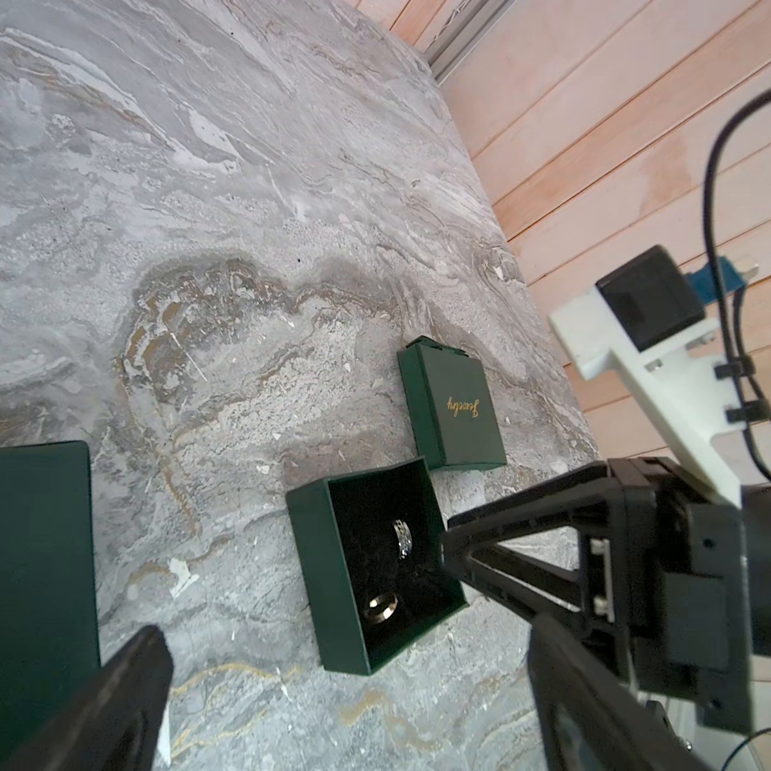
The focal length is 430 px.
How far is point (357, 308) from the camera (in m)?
0.309
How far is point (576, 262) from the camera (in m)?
0.563
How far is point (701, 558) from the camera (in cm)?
13.3
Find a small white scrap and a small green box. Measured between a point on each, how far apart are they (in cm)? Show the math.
Small white scrap: at (186, 576), depth ≈ 17.8 cm
Small green box: at (455, 426), depth ≈ 30.6 cm
Gap across the image ≈ 15.1 cm
Depth gap = 30.6 - 17.8 = 12.8 cm
Distance = sqrt(gap across the image^2 + depth gap^2) = sqrt(15.1^2 + 12.8^2) = 19.8 cm
